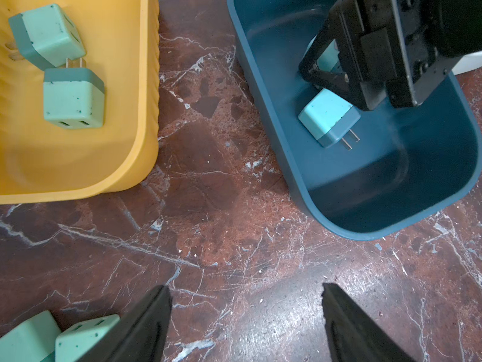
teleop check: sideways distance from claw to the yellow bin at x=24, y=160?
0.211 meters to the left.
Is the teal plug at x=74, y=93 less than 0.14 meters from the gripper's fingertips? (yes/no)
No.
Vertically, in the tool's frame, how far is it from the tool tip's line to the yellow bin?
0.016 meters up.
Does the TCP fall short of the yellow bin after 0.2 meters along its heading? (yes/no)
No.
